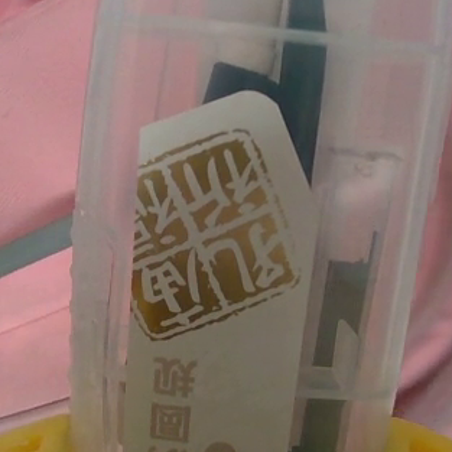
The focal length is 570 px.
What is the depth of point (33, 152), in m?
0.207
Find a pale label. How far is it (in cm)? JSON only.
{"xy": [227, 218], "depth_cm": 6.9}
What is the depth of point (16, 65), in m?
0.215
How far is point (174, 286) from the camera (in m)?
0.070
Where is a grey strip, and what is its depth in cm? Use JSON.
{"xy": [51, 240], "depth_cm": 19.4}
